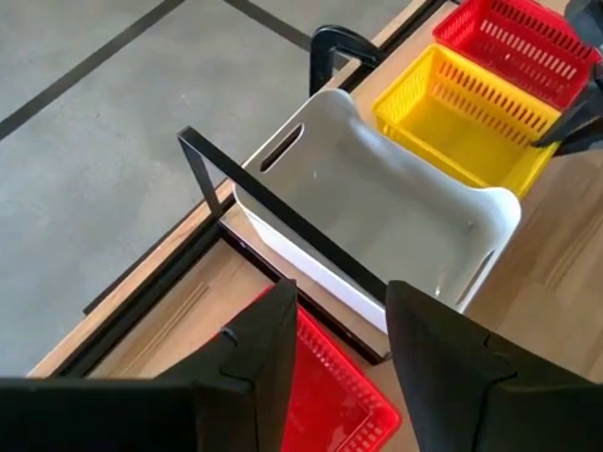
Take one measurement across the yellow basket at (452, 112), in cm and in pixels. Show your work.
Real span ≈ 16.7 cm
Edge pixels: (396, 81), (544, 166)
Span in the image = sqrt((544 - 396)^2 + (166 - 81)^2) = 171 px
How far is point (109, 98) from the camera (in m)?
1.57
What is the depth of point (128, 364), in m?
0.38
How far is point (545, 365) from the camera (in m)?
0.06
